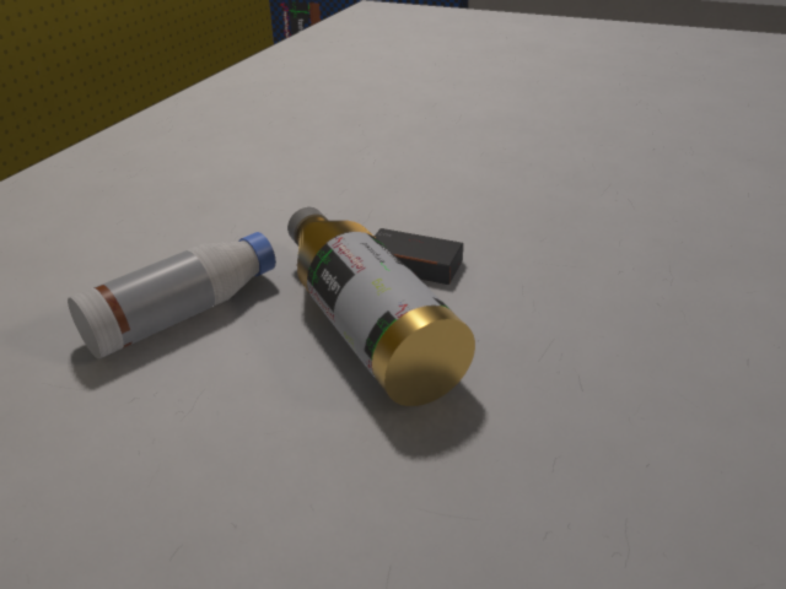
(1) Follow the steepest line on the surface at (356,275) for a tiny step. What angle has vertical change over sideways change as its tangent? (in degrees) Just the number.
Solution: 27
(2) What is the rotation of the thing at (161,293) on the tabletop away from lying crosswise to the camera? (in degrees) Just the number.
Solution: 43
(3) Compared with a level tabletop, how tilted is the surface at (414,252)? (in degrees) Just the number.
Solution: 1
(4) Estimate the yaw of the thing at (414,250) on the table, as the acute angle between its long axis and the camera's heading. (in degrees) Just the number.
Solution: 68
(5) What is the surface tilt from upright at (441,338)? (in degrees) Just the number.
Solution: 0
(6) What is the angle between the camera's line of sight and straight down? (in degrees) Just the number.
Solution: 55
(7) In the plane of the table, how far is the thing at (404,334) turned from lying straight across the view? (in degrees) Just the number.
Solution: 62
